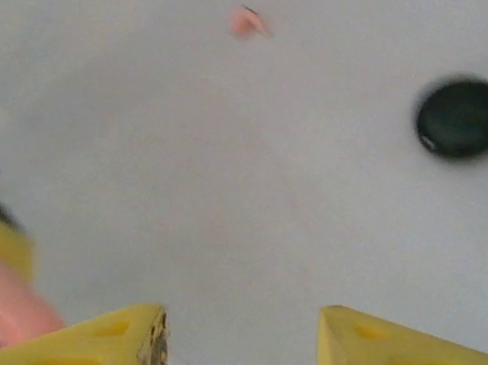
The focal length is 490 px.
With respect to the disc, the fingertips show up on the left side of the frame.
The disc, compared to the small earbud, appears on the right side in the image.
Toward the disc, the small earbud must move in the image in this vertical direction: down.
